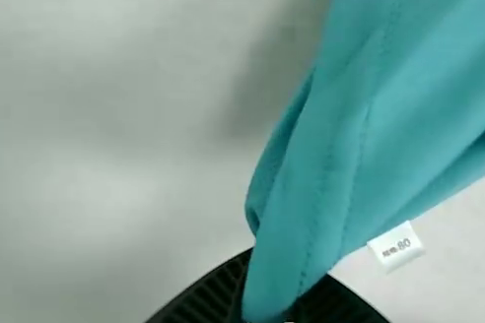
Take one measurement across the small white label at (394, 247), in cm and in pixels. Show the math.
Actual size ≈ 2.0 cm
Opposite edges: (377, 257), (417, 235)
Size in pixels = sqrt((417 - 377)^2 + (257 - 235)^2) = 46 px
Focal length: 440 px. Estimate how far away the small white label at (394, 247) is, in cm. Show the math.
Depth = focal length * actual size / size in pixels = 440 * 2.0 / 46 = 19.1 cm
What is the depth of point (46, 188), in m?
0.17
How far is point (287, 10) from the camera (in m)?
0.15
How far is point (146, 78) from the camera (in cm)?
15.2
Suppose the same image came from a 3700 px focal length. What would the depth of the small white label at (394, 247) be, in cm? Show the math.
Depth = focal length * actual size / size in pixels = 3700 * 2.0 / 46 = 160.9 cm
